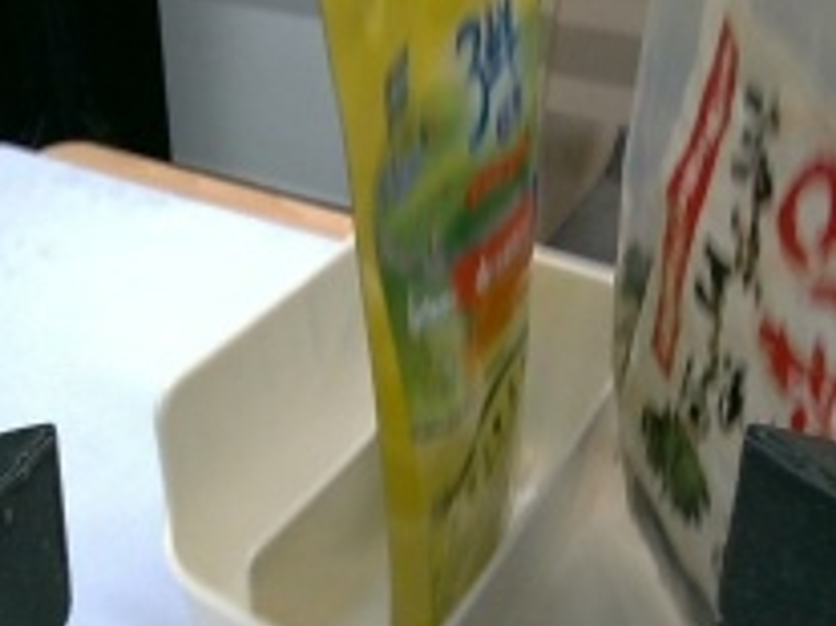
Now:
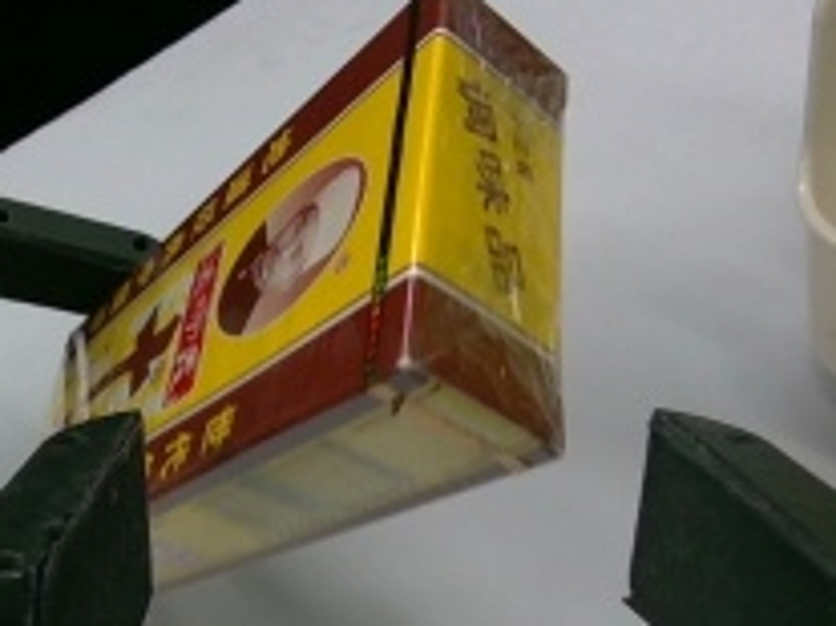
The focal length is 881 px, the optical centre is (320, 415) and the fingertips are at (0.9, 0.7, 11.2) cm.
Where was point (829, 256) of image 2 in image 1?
[183, 592]
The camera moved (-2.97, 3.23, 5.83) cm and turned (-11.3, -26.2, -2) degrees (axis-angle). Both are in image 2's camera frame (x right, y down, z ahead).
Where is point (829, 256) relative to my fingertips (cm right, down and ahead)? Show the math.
Same point in image 1: (183, 592)
Lens distortion: small
With the camera's turn undone = (183, 592) rotated by (11.3, 26.2, 2) degrees = (592, 418)
Parallax in x = 592 - 829 = -237 px
Pixels from centre = 592 - 320 = 272 px
Depth = (focal length * move right - pixels from centre * move ahead) / parallax = (881 * (-2.97) - 272 * 5.83) / (-237) = (-2616.57 - 1585.76) / (-237) = -4202.33 / (-237) = 17.7 cm
Right of the camera = (x - centre x) * depth / focal length = (829 - 320) * 17.7 / 881 = 10.2 cm
Down from the camera = (y - centre y) * depth / focal length = (256 - 415) * 17.7 / 881 = -3.2 cm
From the fingertips = (right, down, depth) - fingertips = (10.2, -3.2, 17.7) - (0.9, 0.7, 11.2) = (9.3, -3.9, 6.5) cm
Between the fingers? no
